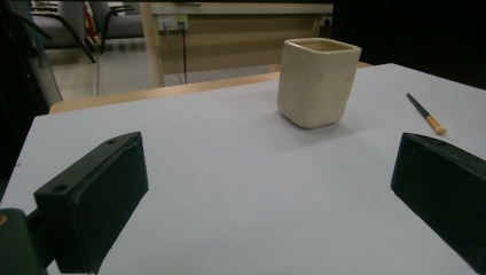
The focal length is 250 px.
Looking at the picture, what's the actual width of the cup? Use inches. Digits only.
3.7
which one is more distant the cup or the brush
brush
